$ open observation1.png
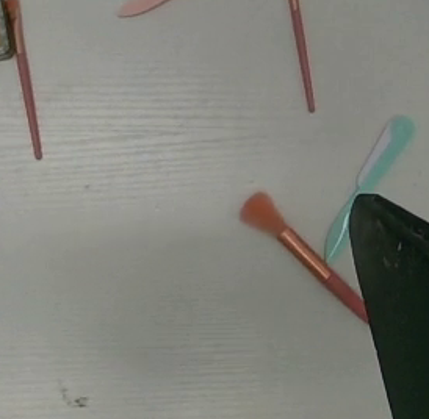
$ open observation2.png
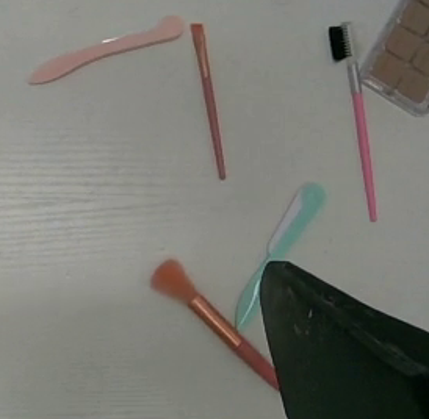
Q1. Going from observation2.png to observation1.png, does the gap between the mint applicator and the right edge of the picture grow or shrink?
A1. shrink

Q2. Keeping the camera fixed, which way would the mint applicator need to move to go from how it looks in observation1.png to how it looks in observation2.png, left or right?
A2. left

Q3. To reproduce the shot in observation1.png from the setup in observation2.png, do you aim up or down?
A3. down

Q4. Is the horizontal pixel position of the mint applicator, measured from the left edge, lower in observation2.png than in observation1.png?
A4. yes

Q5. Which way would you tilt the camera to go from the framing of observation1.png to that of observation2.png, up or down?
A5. up

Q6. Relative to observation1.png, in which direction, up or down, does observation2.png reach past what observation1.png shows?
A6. up

